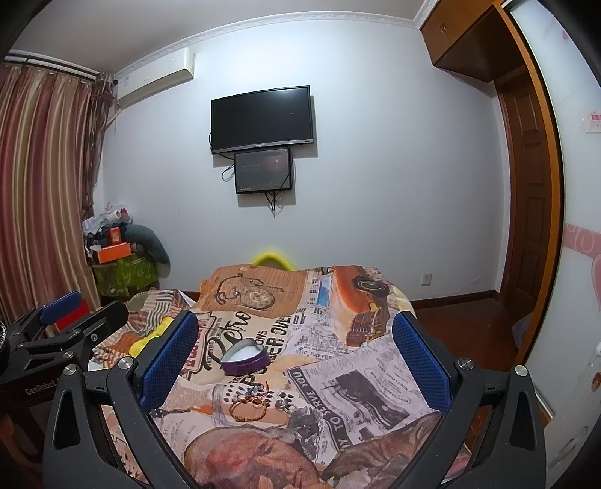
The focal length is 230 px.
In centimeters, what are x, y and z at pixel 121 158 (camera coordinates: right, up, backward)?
(-162.2, 85.7, -163.7)

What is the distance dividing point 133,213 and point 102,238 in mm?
463

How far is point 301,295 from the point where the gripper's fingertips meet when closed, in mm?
790

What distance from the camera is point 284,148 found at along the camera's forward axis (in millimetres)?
1454

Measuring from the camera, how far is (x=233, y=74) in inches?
55.23

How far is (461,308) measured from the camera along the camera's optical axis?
1.571 metres

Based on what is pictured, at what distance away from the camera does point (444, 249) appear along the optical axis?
1.559 metres

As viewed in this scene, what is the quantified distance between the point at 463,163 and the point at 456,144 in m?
0.160

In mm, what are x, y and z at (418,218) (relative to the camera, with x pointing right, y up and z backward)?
(930, 223, -1529)

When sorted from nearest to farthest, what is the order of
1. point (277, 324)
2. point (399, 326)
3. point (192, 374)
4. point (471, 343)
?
point (399, 326), point (192, 374), point (277, 324), point (471, 343)

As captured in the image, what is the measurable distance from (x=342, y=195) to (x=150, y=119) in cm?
177.9

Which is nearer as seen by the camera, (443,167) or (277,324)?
(277,324)

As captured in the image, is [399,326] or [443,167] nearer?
[399,326]

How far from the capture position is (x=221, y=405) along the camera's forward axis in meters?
0.306

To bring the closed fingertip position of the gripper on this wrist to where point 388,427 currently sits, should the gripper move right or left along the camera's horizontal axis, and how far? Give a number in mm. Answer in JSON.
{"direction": "right", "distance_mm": 147}

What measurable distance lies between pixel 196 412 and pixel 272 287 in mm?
667

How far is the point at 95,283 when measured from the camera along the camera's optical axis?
1.403m

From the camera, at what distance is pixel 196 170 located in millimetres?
1607

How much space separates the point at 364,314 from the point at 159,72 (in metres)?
2.258

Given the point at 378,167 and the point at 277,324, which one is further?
the point at 378,167

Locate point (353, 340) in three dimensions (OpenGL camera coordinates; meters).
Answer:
(0.152, -0.228, -0.536)

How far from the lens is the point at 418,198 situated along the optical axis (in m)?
1.495

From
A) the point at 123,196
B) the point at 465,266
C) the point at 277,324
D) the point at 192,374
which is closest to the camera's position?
the point at 192,374

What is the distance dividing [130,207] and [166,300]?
1.187 metres

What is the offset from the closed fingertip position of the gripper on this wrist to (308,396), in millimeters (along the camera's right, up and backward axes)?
(25, -213, -207)

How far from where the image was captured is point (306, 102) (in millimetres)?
1359

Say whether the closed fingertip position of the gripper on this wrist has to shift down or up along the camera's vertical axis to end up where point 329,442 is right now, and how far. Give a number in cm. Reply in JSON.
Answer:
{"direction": "down", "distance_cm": 23.1}
